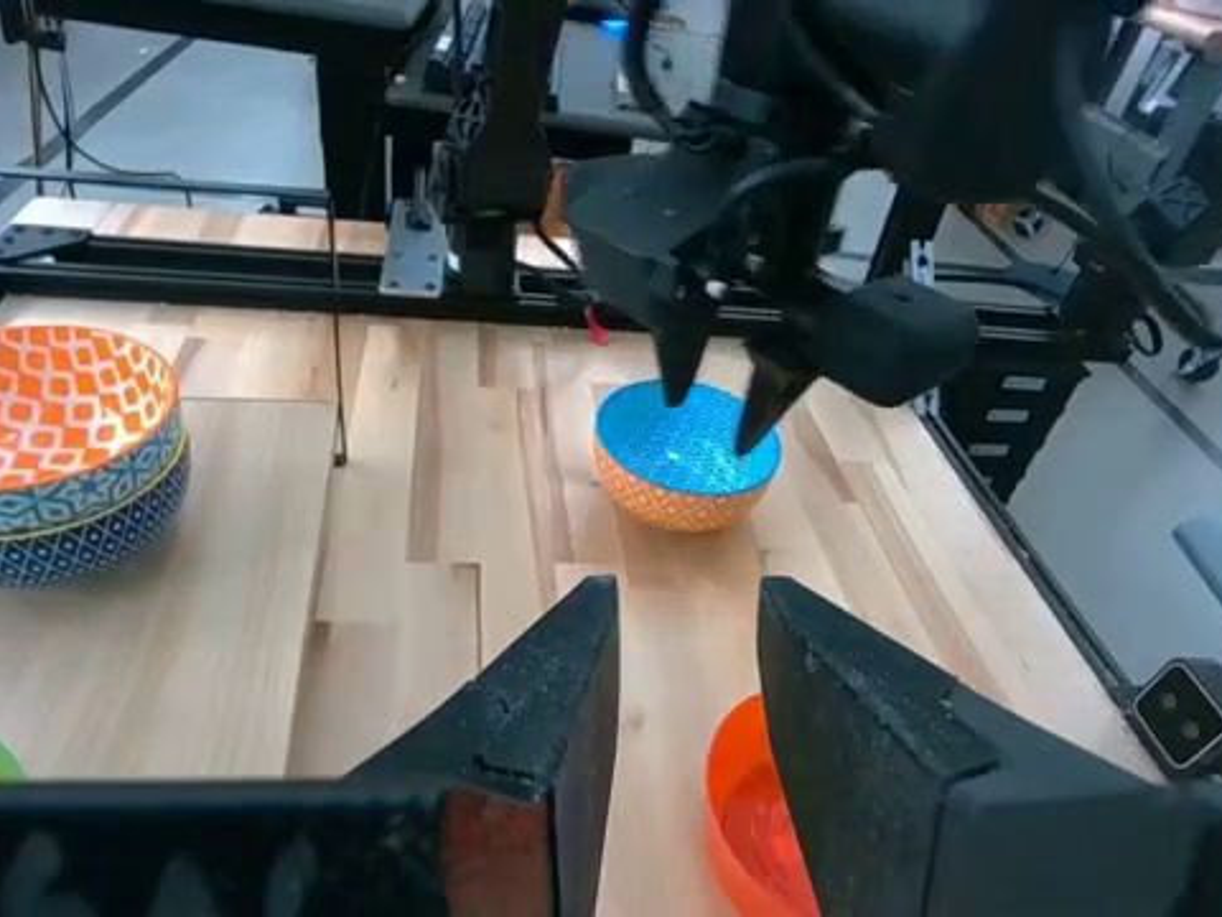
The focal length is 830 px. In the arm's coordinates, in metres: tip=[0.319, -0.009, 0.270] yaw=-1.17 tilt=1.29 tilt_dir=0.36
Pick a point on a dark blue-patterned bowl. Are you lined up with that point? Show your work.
Dark blue-patterned bowl: at (36, 531)
Spot straight below the gripper: below the picture
Offset right in the picture ~ -0.225 m
Offset up in the picture ~ 0.176 m
Picture right, in the arm's axes = (cos(yaw), sin(yaw)) = (cos(-1.17), sin(-1.17)) = (0.390, -0.921)
Picture up, in the arm's axes = (-sin(yaw), cos(yaw)) = (0.921, 0.390)
Move = offset right * picture right + offset up * picture up = -0.225 * (0.390, -0.921) + 0.176 * (0.921, 0.390) = (0.074, 0.276) m
Target = tip + move = (0.319, -0.009) + (0.074, 0.276) = (0.393, 0.267) m
Length of the move = sqrt(0.074**2 + 0.276**2) = 0.286 m
Lined up (within 0.02 m)? 0.286 >= 0.02, so no
